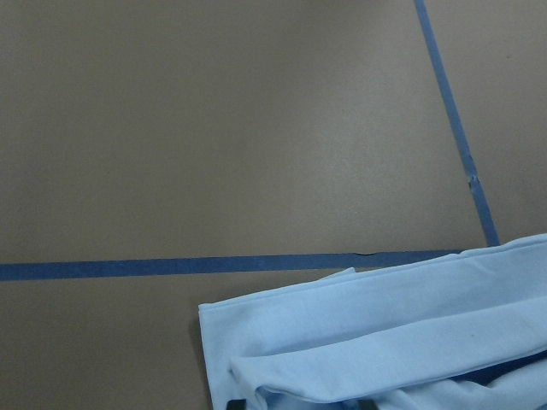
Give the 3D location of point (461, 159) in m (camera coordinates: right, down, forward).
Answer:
(0.146, -0.037, 0.309)

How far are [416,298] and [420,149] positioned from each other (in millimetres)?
119

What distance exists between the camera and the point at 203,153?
11.06 inches

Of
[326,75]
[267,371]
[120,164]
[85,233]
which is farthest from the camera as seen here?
[326,75]

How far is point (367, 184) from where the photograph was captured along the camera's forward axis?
288mm

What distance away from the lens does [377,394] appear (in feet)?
0.705

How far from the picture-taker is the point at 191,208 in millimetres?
263

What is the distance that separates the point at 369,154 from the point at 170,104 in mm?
153

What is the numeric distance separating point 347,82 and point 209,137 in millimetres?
124

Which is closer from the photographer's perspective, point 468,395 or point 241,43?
point 468,395

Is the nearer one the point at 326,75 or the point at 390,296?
the point at 390,296

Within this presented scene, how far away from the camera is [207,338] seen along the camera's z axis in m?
0.227

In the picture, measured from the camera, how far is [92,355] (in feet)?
0.723

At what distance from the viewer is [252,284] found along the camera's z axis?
0.247 m

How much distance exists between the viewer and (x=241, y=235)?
25.9cm

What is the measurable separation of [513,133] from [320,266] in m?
0.206

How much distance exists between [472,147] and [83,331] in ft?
0.999

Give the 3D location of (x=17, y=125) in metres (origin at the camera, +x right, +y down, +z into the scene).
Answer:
(-0.176, -0.056, 0.271)

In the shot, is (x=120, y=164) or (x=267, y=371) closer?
(x=267, y=371)

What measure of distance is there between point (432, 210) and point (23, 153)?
0.935 feet

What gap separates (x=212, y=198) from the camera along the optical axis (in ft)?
0.877

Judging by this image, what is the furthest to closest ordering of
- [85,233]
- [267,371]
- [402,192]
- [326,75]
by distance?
[326,75]
[402,192]
[85,233]
[267,371]

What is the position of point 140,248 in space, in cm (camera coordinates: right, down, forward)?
(-8.3, 2.6, 24.8)
